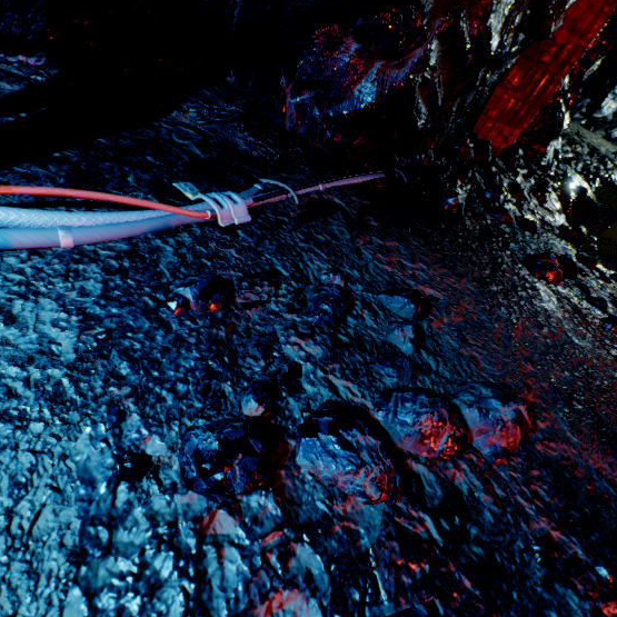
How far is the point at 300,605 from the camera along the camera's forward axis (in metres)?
0.83

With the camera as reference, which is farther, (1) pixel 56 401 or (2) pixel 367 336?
(2) pixel 367 336

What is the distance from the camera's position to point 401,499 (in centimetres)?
110

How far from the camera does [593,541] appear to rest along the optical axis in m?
1.26

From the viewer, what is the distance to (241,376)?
1191 millimetres

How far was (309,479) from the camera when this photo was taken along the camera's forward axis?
104 centimetres

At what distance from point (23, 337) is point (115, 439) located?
42 cm

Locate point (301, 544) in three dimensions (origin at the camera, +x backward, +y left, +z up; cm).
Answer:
(-92, 2, -61)

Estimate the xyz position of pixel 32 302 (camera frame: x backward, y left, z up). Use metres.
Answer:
(-1.07, 0.86, 0.02)

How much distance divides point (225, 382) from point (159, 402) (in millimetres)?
209

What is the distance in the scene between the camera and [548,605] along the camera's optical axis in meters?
1.05

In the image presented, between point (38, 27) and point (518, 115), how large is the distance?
4.51 metres

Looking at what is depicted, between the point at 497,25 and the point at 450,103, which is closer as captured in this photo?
the point at 497,25

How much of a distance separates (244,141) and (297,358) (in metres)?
1.77

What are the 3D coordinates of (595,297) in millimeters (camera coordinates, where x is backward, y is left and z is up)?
(-2728, -2132, 83)

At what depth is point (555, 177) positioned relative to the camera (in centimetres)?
487

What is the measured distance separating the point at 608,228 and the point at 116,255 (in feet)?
20.7

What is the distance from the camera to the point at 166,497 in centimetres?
87

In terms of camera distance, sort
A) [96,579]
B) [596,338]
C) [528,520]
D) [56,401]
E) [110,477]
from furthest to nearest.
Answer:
[596,338], [528,520], [56,401], [110,477], [96,579]

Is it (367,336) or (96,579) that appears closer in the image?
(96,579)

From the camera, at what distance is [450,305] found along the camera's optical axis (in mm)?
1979

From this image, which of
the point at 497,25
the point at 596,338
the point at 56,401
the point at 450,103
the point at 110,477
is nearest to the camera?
the point at 110,477

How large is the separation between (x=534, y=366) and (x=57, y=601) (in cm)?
204
